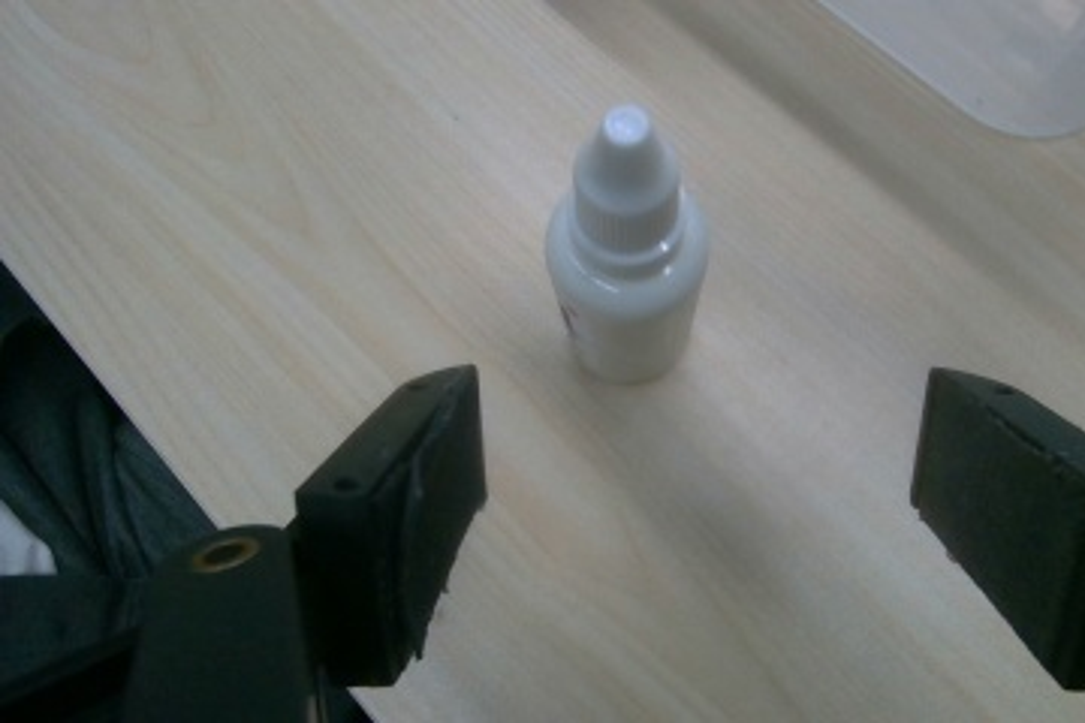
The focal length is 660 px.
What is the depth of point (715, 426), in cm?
16.1
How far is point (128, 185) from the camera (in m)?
0.178
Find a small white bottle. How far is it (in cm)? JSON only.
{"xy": [628, 245], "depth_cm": 10.5}
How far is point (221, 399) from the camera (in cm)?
16.2
